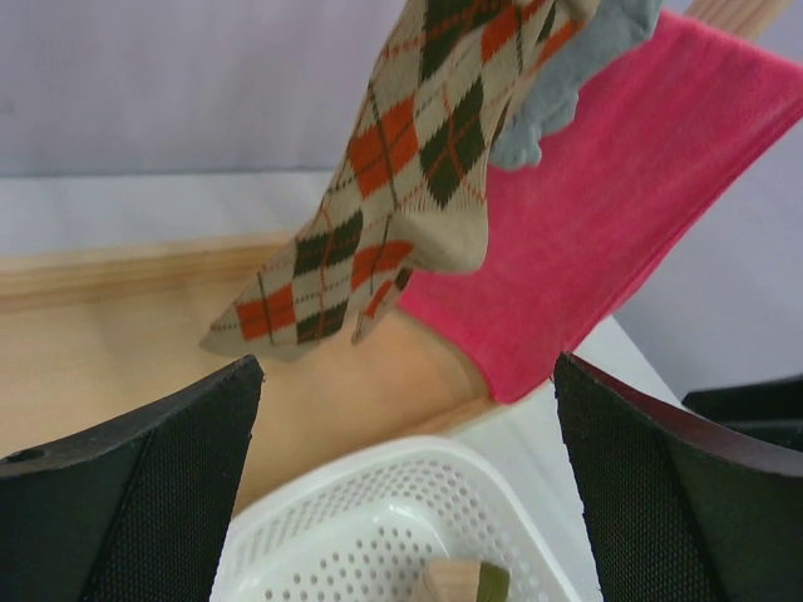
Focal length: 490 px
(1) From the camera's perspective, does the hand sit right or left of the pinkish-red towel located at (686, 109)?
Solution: left
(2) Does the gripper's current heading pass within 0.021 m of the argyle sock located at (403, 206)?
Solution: nope
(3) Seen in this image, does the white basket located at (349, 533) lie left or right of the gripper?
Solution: left
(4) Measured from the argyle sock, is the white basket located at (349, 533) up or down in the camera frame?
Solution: down
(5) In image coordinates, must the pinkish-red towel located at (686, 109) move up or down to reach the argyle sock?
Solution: down
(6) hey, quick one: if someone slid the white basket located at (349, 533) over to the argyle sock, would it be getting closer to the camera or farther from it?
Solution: closer
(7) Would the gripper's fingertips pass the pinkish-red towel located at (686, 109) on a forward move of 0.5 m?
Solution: yep
